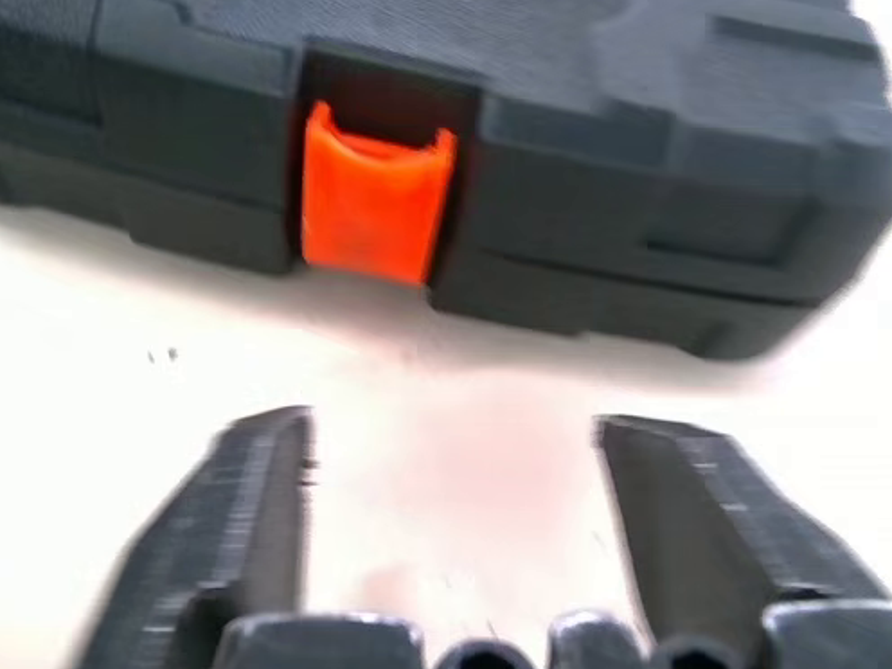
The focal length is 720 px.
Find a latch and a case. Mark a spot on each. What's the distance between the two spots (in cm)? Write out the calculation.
Latch: at (373, 189), depth ~ 13.7 cm
Case: at (596, 92), depth ~ 13.6 cm
Difference in the image plane ~ 4.6 cm
Depth difference = 13.7 - 13.6 = 0.1 cm
Straight-line distance = sqrt(difference in the image plane**2 + depth difference**2) = sqrt(4.6**2 + 0.1**2) = 4.6 cm
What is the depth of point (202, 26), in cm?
13.1
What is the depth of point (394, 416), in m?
0.16
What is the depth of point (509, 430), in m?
0.17
